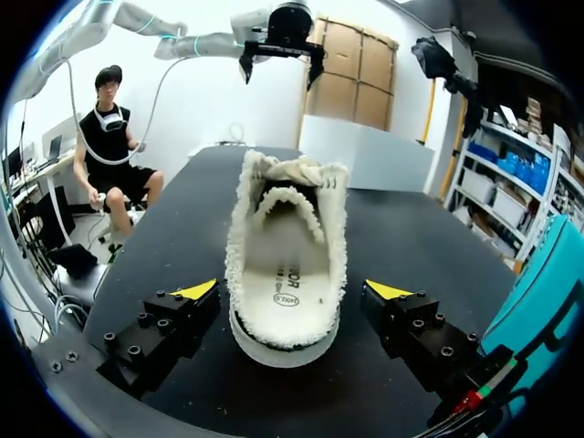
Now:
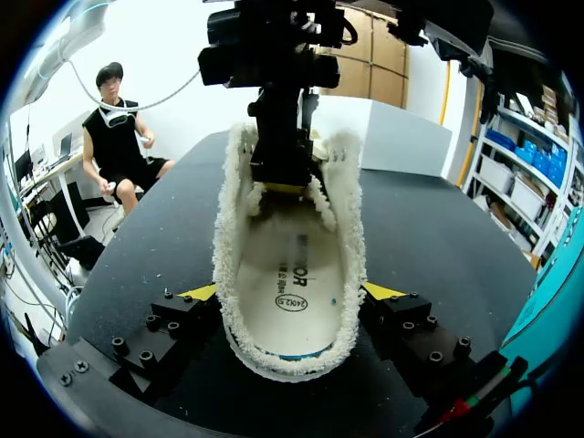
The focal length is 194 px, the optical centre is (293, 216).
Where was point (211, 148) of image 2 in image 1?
[205, 163]
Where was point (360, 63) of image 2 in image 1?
[348, 80]
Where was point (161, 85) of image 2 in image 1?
[153, 93]
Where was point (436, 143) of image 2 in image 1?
[418, 162]
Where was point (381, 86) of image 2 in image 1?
[367, 103]
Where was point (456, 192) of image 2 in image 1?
[436, 206]
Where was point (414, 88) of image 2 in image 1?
[399, 105]
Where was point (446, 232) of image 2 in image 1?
[426, 244]
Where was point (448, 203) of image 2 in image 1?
[428, 218]
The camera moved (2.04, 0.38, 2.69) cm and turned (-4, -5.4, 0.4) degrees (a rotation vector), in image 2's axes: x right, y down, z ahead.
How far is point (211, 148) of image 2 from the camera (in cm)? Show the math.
Same point in image 1: (205, 163)
Lens distortion: too large to triangulate
Depth ≈ 43.1 cm
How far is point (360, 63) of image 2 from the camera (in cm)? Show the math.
Same point in image 1: (348, 80)
Lens distortion: too large to triangulate
Depth ≈ 104.5 cm
